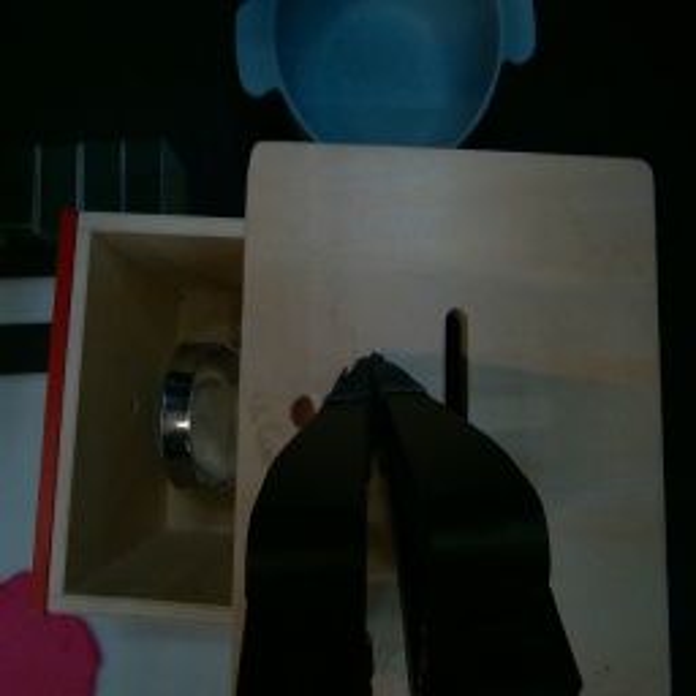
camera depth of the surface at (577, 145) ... 10.1 inches
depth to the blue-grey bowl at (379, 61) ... 10.1 inches
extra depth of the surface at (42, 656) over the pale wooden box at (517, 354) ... 4.3 inches
